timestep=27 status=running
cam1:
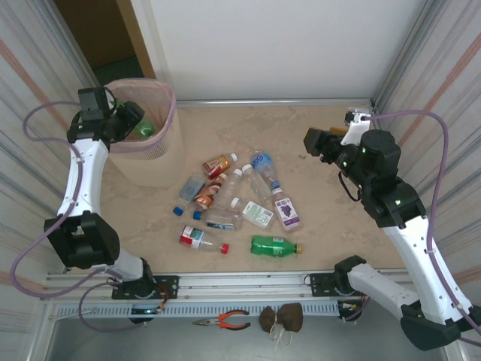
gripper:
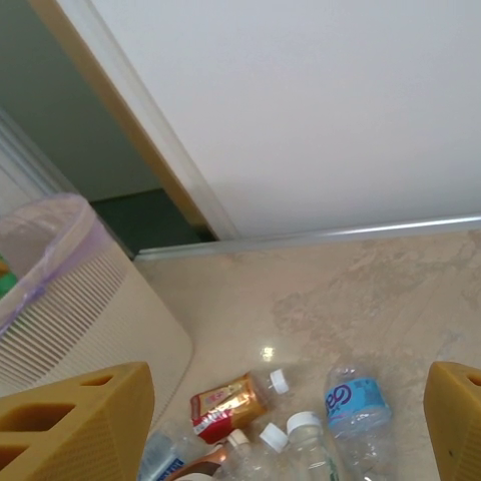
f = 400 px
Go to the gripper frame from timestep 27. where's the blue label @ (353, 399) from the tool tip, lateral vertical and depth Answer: It's 2.9 inches to the right, 11.4 inches down and 9.7 inches forward.
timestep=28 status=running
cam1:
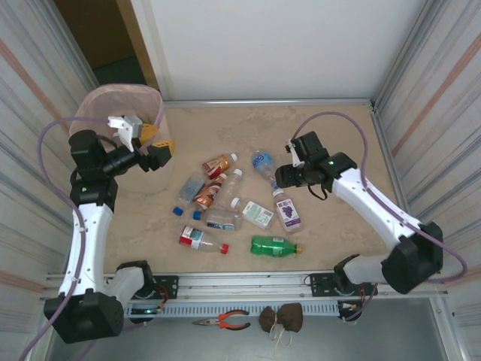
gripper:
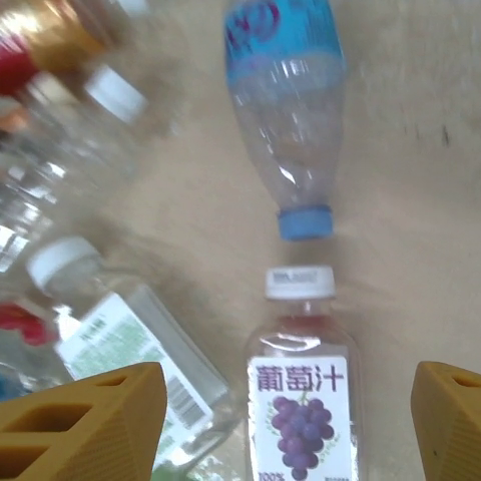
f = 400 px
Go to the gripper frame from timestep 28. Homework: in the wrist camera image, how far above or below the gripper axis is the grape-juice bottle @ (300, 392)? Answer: Should be 3.8 inches down.
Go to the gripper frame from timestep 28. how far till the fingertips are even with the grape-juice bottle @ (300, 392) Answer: I'd say 3.2 inches.
